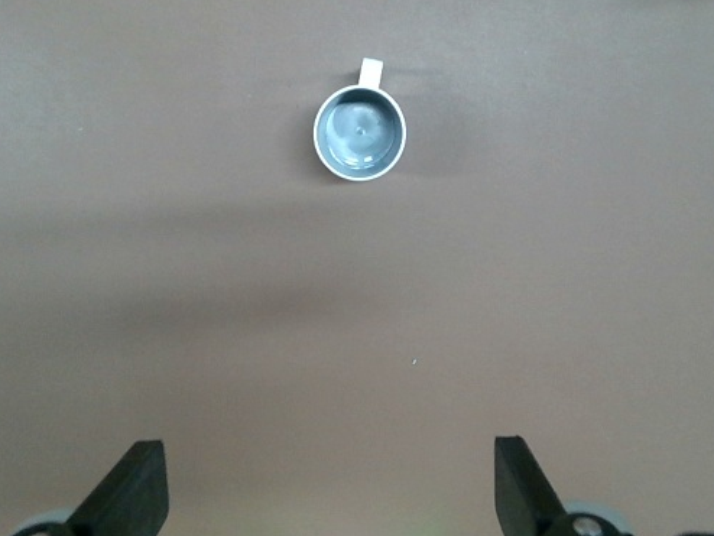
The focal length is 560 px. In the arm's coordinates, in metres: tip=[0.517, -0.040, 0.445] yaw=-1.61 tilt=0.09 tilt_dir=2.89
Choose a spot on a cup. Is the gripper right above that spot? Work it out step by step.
Cup: pixel (360, 132)
Spot straight below the gripper: (363, 214)
Offset right in the image ≈ -0.001 m
Offset up in the image ≈ 0.088 m
Image right, in the arm's axes = (cos(yaw), sin(yaw)) = (cos(-1.61), sin(-1.61)) = (-0.039, -0.999)
Image up, in the arm's axes = (-sin(yaw), cos(yaw)) = (0.999, -0.039)
Move = offset right * image right + offset up * image up = -0.001 * (-0.039, -0.999) + 0.088 * (0.999, -0.039) = (0.088, -0.002) m
Goal = tip + move = (0.517, -0.040) + (0.088, -0.002) = (0.605, -0.042) m
Length of the move = sqrt(0.088^2 + (-0.002)^2) = 0.088 m
Lined up (within 0.02 m)? 0.088 >= 0.02, so no
